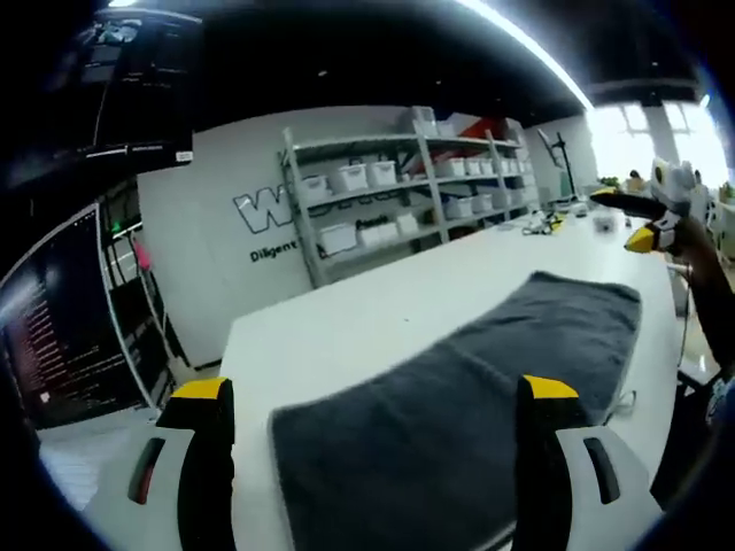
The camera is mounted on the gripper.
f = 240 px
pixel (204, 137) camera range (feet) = 7.4
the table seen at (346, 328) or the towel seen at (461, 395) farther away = table
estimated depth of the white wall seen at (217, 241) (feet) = 8.4
